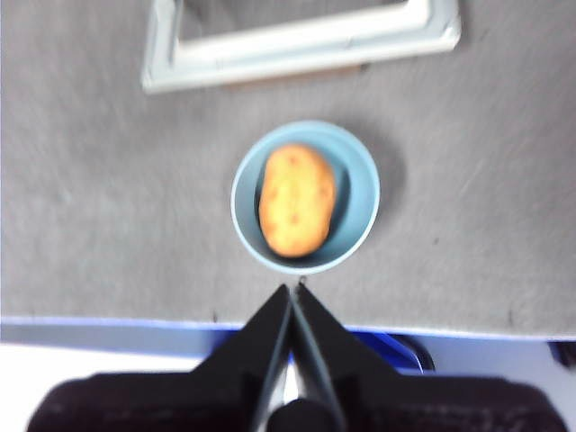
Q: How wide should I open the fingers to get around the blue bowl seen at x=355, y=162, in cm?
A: 12.0
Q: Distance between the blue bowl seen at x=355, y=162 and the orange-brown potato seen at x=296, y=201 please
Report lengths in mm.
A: 62
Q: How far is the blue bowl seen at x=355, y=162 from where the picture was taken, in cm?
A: 32.8
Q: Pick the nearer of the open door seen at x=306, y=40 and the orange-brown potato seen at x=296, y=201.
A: orange-brown potato
